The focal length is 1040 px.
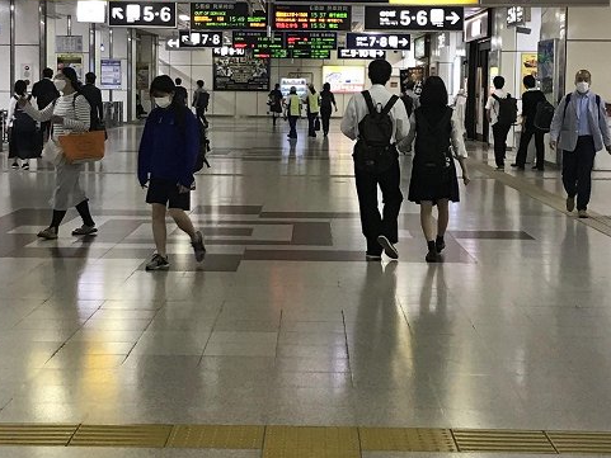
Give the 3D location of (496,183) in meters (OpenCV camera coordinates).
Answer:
(2.94, -0.71, 16.07)

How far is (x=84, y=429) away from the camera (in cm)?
453

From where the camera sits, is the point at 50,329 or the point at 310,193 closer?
the point at 50,329

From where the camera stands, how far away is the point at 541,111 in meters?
18.1

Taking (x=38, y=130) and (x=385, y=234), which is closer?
(x=385, y=234)

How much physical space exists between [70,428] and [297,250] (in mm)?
5014

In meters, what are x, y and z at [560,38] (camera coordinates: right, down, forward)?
(4.67, -3.48, 18.92)

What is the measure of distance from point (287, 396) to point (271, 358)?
28.3 inches

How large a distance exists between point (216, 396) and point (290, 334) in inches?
52.7

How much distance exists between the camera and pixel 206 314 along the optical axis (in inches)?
269

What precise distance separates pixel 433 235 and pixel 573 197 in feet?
11.1

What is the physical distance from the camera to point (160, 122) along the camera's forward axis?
827cm

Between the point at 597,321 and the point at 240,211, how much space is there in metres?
6.21

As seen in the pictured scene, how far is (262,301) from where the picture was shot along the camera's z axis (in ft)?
23.8

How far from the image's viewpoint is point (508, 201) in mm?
13700

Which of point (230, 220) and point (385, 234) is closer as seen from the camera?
point (385, 234)

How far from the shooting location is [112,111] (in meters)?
35.8

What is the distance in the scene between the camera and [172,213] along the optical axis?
8.41 metres

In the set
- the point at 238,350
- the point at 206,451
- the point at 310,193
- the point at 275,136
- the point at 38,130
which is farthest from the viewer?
the point at 275,136

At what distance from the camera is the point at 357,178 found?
8874 mm

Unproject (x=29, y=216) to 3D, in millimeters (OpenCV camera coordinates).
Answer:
(-3068, -142, 11577)

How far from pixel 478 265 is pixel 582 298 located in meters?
1.43

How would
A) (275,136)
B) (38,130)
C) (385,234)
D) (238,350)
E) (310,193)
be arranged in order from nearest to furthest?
(238,350), (385,234), (310,193), (38,130), (275,136)
